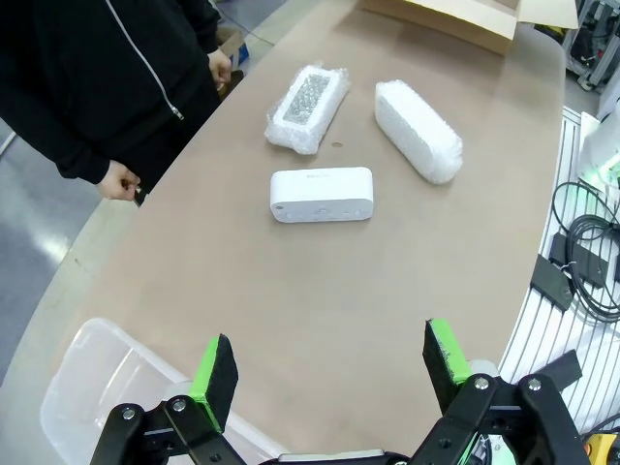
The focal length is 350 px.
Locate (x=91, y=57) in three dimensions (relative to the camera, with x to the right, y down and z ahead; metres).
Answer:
(-0.366, -0.300, 0.454)

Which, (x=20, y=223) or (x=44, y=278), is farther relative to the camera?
(x=20, y=223)

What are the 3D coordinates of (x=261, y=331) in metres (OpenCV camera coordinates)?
(-0.063, 0.126, 0.448)

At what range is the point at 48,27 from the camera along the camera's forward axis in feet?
1.21

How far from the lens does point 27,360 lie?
4.432 feet

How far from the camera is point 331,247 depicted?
1.583 feet

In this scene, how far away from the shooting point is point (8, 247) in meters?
1.62

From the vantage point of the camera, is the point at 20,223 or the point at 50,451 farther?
the point at 20,223

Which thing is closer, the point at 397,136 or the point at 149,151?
the point at 397,136

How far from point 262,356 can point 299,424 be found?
0.337 feet

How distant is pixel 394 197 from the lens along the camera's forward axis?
50.1 centimetres

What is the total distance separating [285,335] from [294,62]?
0.51m

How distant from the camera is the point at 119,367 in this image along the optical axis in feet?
1.45

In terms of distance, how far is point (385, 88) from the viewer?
484 millimetres

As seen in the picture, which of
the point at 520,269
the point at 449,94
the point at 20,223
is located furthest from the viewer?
the point at 20,223

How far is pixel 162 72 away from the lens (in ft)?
1.86

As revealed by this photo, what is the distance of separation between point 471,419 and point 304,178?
0.39 m

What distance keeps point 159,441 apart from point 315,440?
0.36m

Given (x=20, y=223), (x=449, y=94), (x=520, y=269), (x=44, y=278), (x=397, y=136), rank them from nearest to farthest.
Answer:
(x=520, y=269)
(x=397, y=136)
(x=449, y=94)
(x=44, y=278)
(x=20, y=223)

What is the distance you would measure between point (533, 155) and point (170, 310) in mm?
634

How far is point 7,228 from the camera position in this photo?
1.67 metres

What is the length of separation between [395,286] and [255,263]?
195 mm

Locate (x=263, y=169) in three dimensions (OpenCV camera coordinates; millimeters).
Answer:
(-72, -106, 542)
